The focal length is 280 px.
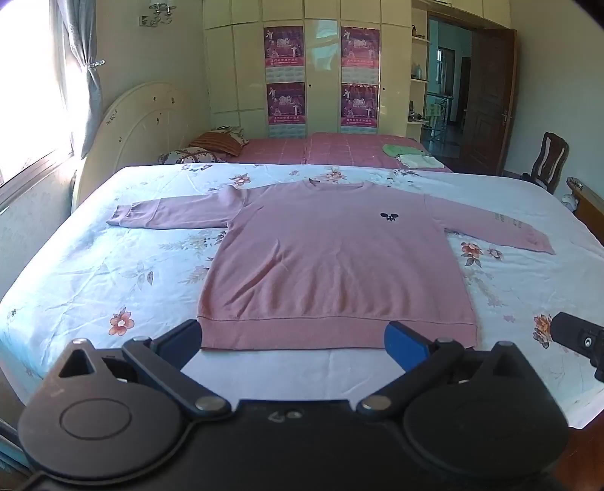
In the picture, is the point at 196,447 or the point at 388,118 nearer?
the point at 196,447

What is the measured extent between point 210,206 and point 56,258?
447 mm

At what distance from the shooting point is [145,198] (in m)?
0.766

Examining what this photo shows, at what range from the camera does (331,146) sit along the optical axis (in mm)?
1933

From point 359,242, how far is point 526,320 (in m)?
0.373

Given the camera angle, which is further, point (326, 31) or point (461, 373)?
point (326, 31)

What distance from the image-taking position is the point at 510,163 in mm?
2398

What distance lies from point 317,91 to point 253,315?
269.5 cm

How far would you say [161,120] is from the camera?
159.4cm

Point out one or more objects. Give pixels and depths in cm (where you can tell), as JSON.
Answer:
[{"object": "small dark logo", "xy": [389, 216], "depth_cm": 64.4}, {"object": "pink long-sleeved sweatshirt", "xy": [332, 261], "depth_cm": 50.9}, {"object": "floral bedsheet", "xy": [113, 264], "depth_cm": 52.7}, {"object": "wardrobe", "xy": [321, 68], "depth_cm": 230.5}, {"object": "chair", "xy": [549, 161]}, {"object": "pink cover", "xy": [332, 149], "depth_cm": 184.3}]

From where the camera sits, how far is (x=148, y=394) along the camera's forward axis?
0.188ft

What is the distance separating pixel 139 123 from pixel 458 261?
171.2 centimetres

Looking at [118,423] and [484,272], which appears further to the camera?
[484,272]

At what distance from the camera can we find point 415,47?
7.340 feet

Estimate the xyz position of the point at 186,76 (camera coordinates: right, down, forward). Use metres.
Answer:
(-0.937, -1.548, 1.925)

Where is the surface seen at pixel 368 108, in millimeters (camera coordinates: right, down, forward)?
(746, -1512, 2534)

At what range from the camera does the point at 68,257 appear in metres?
0.521

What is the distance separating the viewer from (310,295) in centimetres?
43.4
